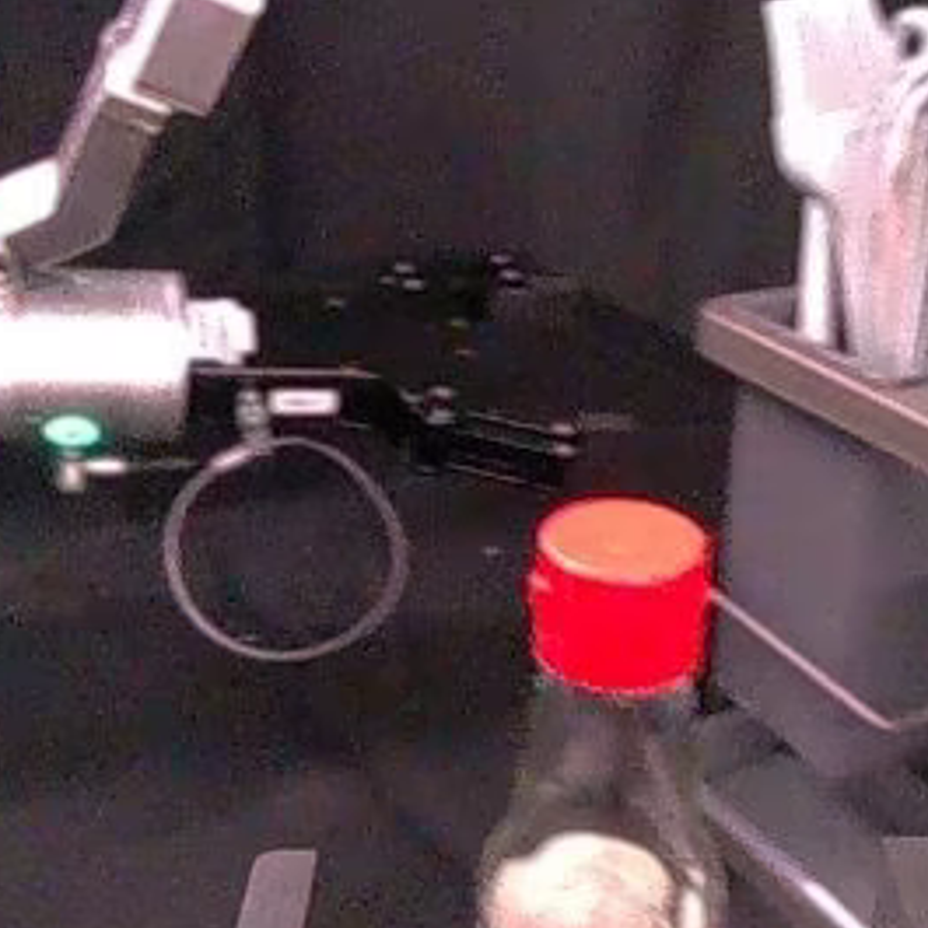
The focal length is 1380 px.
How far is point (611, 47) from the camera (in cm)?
94.8
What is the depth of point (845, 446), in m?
0.353
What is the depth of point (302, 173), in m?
0.918
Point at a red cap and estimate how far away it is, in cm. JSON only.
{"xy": [621, 572], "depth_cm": 22.5}
